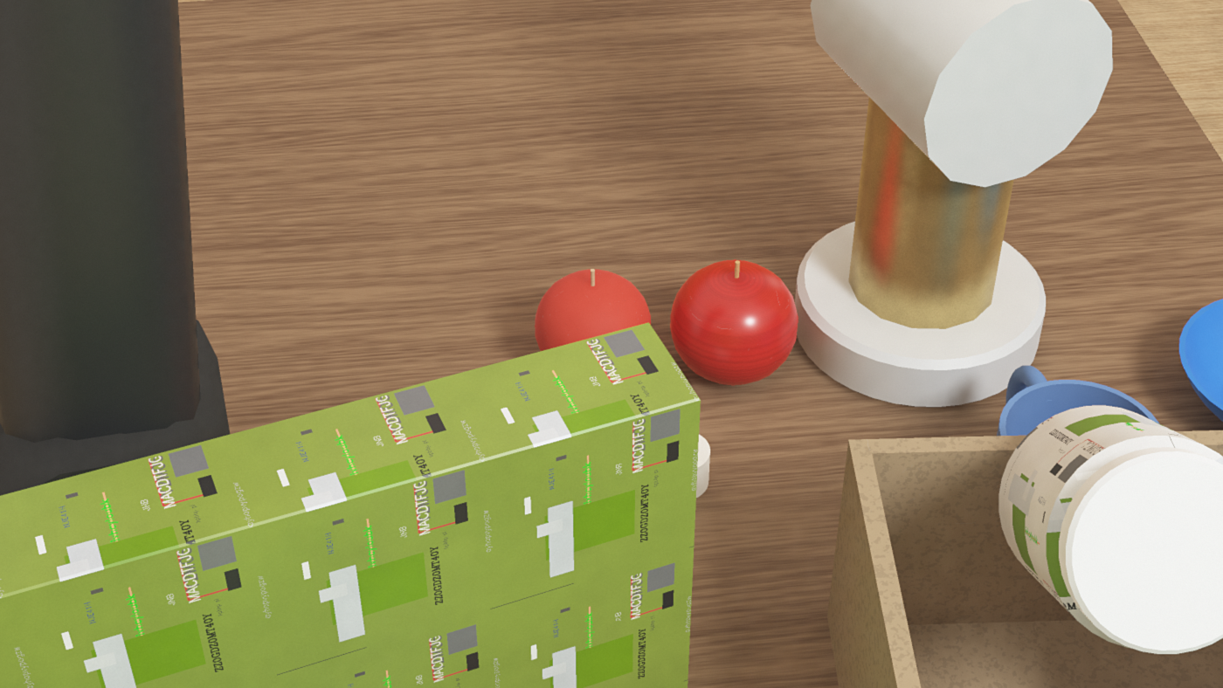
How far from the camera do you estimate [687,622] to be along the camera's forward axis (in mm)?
785

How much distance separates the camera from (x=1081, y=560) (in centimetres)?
68.1

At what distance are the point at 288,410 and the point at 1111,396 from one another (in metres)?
0.44

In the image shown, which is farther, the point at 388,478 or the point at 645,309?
the point at 645,309

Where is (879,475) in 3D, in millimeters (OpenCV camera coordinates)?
(120, 59, 802)

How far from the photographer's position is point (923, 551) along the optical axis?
0.84 meters

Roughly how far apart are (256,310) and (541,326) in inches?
7.30

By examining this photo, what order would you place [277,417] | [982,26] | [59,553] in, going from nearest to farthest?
[59,553] < [982,26] < [277,417]

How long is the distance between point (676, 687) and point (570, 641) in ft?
0.25

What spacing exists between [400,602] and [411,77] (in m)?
0.62

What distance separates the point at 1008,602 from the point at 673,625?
0.18 meters

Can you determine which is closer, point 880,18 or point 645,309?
point 880,18

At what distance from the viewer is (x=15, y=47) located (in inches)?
24.14

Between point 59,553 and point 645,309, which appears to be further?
point 645,309

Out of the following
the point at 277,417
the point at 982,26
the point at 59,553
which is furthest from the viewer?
the point at 277,417

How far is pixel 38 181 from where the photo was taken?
0.65m

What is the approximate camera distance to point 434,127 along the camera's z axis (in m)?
1.20

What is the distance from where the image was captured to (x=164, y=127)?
2.180 feet

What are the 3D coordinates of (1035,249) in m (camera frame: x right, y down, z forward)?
(0.260, -0.058, 1.100)

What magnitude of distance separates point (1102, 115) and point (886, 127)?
34.6 centimetres

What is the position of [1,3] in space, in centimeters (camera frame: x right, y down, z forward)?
(-20.5, -11.4, 60.3)

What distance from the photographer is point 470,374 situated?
71.0 centimetres

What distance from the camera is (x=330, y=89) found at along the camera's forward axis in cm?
123.5
